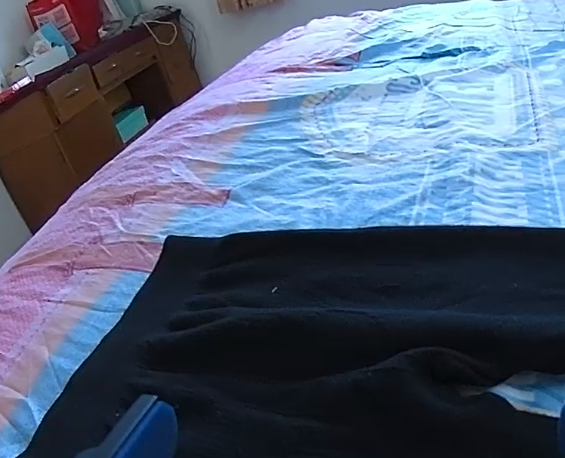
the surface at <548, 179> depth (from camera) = 0.363 m
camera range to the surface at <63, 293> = 0.420 m
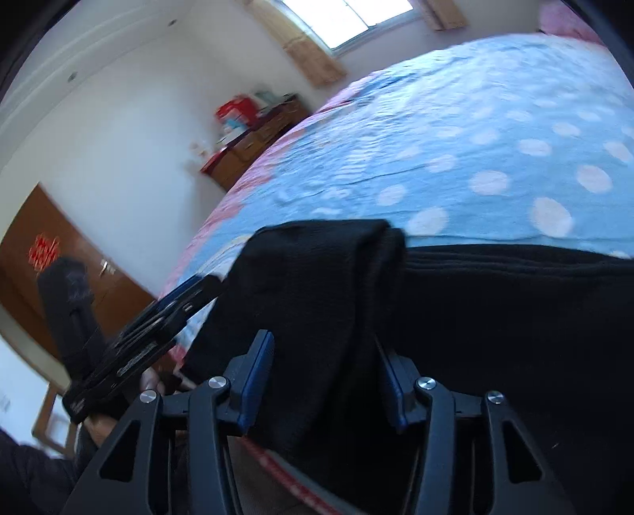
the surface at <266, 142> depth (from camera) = 1.905 m
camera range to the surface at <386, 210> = 0.194 m
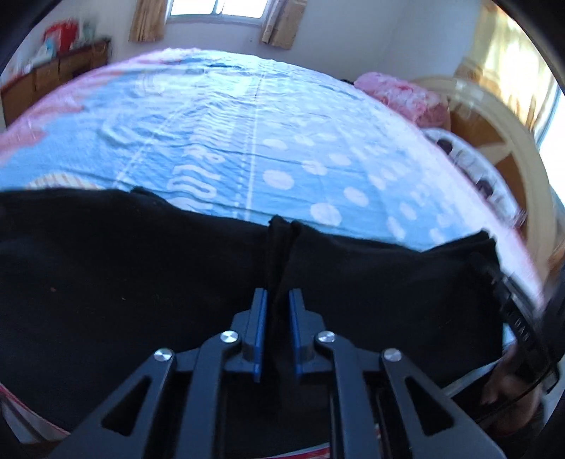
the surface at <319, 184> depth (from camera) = 0.225 m
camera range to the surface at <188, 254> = 0.117 m
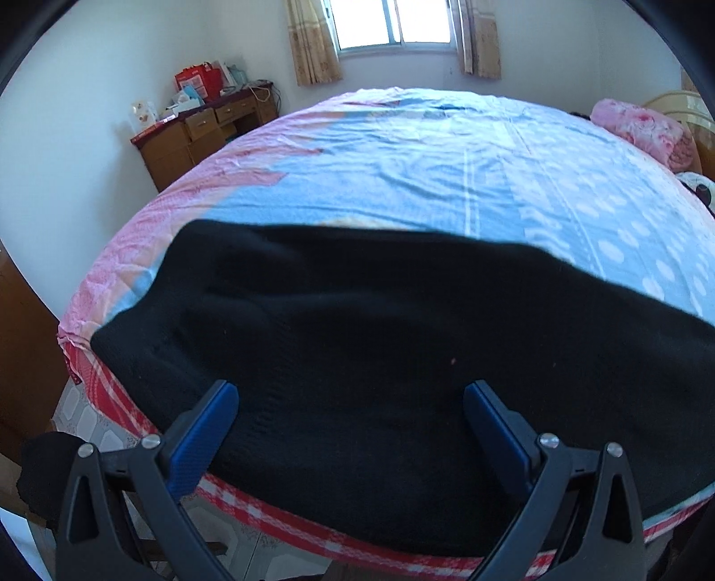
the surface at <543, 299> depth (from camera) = 0.120 m
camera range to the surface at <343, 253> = 0.153 m
